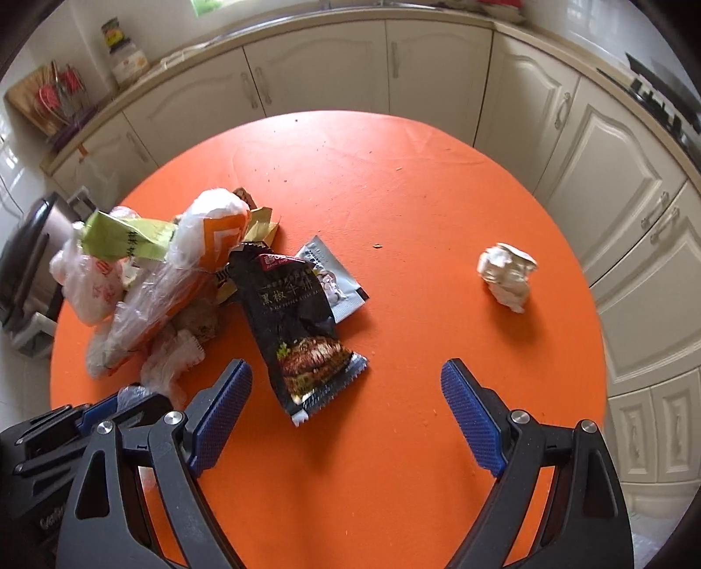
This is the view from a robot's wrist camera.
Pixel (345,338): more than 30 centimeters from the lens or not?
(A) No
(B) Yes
A
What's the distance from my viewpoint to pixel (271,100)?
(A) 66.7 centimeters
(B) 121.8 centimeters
A
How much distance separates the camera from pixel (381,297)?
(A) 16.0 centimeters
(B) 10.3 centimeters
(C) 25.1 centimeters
A
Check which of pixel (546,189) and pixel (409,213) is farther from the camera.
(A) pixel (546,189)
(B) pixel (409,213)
A
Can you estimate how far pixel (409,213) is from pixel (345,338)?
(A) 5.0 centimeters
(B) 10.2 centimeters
B
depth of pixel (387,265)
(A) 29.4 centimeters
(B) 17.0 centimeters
B
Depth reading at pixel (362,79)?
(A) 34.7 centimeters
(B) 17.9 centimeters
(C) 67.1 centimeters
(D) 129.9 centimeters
C
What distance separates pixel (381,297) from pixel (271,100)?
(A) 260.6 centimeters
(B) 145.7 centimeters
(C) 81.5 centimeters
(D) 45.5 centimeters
C
